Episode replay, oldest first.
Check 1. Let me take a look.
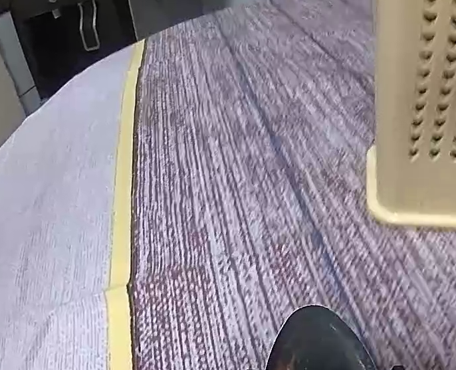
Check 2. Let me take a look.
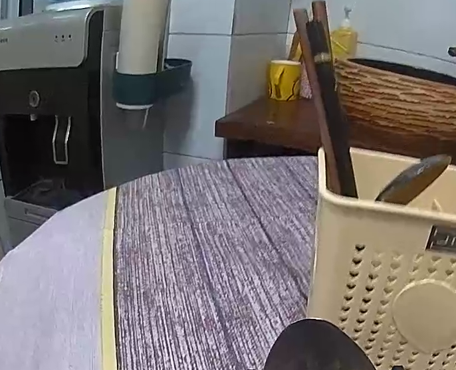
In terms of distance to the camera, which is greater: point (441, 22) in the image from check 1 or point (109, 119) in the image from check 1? Point (109, 119) in the image from check 1.
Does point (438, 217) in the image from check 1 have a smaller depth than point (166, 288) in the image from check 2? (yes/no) Yes.
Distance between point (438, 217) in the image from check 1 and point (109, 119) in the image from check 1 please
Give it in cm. Approx. 24.1 cm.
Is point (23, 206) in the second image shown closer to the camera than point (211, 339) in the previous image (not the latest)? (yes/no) No.
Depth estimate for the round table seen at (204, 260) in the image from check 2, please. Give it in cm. Approx. 37.9 cm.
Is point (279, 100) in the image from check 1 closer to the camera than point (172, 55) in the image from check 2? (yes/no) Yes.
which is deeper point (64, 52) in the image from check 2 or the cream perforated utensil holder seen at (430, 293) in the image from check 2 Point (64, 52) in the image from check 2.
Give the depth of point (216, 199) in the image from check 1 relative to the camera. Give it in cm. Approx. 20.5 cm.
